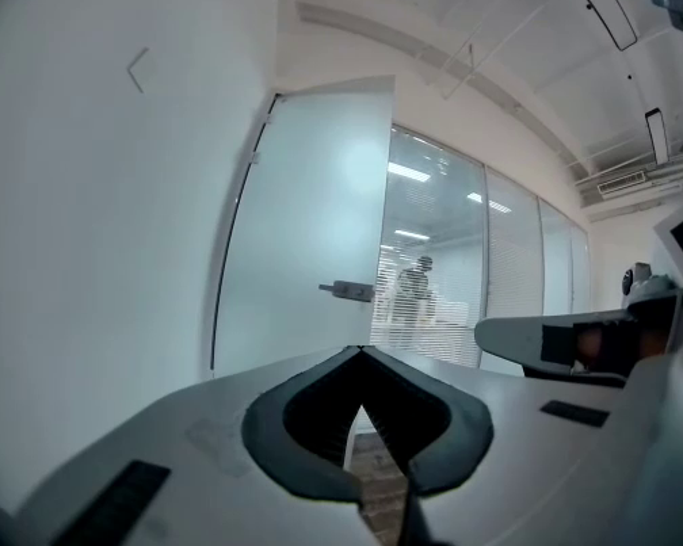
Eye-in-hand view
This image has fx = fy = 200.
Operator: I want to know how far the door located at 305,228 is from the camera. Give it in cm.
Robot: roughly 97.0 cm
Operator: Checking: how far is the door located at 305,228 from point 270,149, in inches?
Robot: roughly 25.0 in
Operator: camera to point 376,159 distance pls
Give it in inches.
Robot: roughly 34.2 in
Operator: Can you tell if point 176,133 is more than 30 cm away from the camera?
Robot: yes
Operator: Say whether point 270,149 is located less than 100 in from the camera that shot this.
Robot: yes
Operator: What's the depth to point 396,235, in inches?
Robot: roughly 52.8 in
